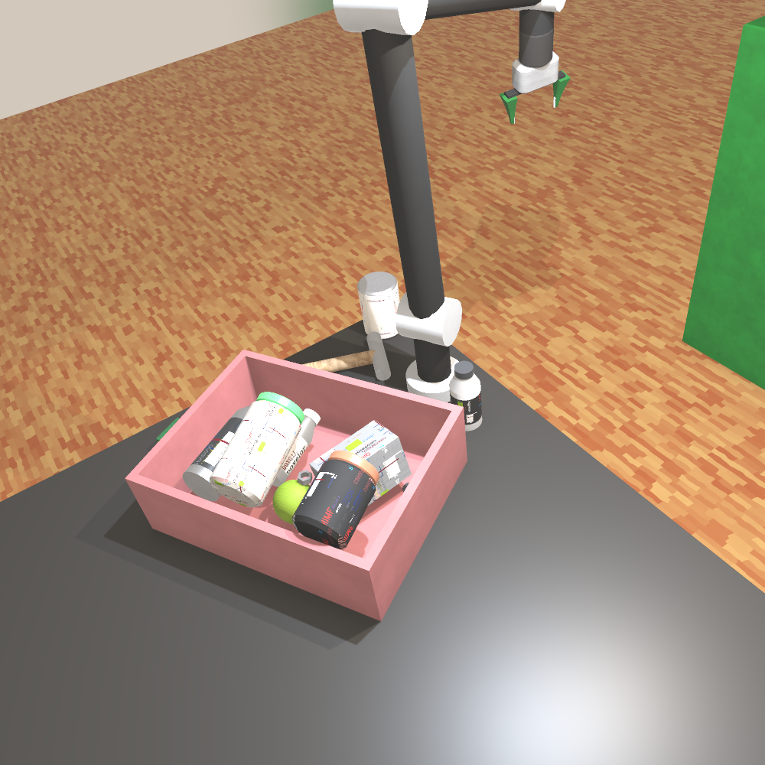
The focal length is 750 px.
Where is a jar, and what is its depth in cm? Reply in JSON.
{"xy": [336, 499], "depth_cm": 94.7}
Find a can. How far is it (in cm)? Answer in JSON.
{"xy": [379, 303], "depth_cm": 135.8}
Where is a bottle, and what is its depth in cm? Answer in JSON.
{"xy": [467, 394], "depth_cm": 116.6}
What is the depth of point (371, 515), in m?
1.12
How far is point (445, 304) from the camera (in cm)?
116.6
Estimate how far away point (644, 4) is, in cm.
489.0
